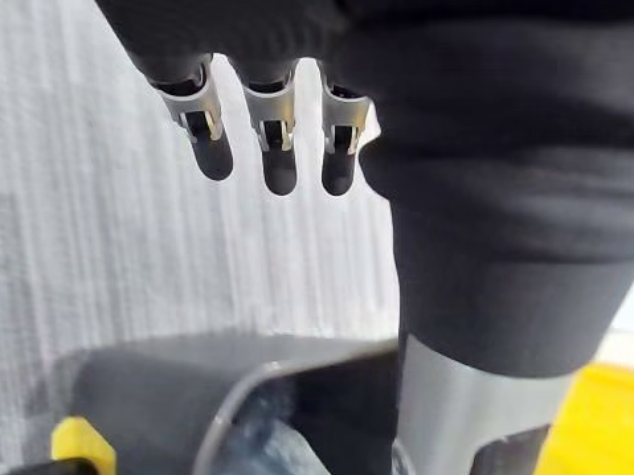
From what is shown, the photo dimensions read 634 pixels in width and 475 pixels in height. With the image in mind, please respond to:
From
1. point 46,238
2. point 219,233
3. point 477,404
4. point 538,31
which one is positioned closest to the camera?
point 538,31

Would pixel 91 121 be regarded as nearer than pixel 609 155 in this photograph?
No

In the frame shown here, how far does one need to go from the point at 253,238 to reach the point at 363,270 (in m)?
0.307

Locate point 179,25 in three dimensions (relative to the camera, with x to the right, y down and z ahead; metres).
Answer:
(-0.026, -0.041, 0.081)

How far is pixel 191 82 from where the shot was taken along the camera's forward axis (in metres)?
0.135

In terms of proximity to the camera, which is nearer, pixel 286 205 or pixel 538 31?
pixel 538 31

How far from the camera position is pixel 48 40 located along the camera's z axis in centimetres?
53.4

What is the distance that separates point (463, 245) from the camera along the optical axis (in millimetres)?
60

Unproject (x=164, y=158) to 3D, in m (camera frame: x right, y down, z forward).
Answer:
(-0.225, -0.119, 0.628)

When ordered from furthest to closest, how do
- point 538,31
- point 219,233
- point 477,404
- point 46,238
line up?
point 219,233, point 46,238, point 477,404, point 538,31

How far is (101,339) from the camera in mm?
556

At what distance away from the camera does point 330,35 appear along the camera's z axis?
6.5cm

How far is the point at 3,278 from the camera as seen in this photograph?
0.492 meters

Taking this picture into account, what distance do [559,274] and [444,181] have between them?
0.022 m

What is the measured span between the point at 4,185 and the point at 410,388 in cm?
57.0

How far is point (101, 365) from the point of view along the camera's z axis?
0.535 metres

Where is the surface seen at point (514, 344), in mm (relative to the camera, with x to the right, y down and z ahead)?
(32, 17, 62)

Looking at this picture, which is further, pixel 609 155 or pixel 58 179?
pixel 58 179

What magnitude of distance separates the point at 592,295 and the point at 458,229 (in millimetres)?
22

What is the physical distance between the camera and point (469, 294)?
61 millimetres

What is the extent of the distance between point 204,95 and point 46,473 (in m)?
0.541

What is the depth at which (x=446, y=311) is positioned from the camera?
6.6 cm

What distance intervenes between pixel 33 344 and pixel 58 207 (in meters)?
0.167
